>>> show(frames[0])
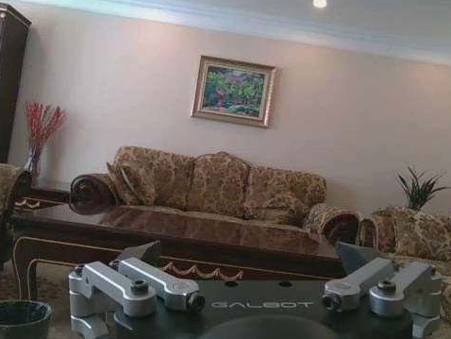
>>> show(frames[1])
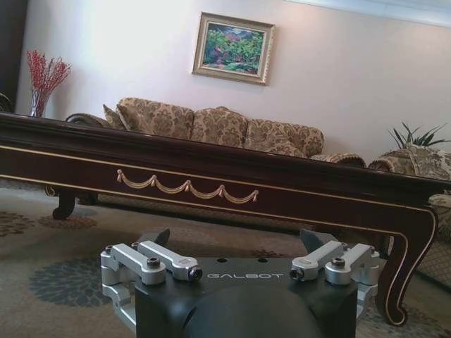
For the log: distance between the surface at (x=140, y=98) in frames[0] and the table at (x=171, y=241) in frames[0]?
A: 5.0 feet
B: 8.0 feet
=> B
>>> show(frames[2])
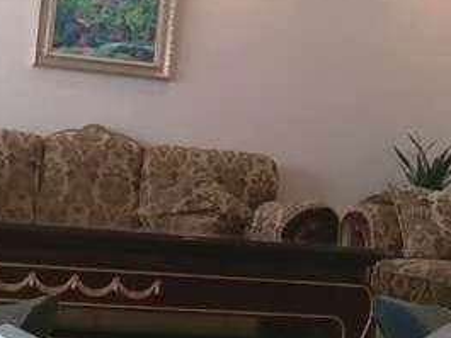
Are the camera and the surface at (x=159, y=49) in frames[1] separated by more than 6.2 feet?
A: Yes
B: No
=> A
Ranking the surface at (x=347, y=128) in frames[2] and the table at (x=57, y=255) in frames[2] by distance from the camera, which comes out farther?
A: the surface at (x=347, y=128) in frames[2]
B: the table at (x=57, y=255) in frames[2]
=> A
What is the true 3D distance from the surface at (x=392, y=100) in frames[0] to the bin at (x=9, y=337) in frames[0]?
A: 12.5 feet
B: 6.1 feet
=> A
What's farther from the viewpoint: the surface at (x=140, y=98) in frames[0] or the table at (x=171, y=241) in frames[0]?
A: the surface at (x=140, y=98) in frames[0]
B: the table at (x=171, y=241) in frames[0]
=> A
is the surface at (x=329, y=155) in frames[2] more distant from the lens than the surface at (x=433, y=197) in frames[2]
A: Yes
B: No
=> A
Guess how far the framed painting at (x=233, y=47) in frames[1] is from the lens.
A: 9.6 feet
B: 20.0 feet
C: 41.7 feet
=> A
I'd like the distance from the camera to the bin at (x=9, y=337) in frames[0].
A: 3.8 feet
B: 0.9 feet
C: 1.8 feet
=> A
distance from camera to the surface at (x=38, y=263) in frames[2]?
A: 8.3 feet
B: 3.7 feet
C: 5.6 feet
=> C
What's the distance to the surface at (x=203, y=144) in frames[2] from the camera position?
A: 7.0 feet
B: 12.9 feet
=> B
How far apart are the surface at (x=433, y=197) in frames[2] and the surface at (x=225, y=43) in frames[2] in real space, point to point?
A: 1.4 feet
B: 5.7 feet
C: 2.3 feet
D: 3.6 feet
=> B
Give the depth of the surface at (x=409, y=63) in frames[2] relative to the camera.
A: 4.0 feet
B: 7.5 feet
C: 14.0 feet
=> C
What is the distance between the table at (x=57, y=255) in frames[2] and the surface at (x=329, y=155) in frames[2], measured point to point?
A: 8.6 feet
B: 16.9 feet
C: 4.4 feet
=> A
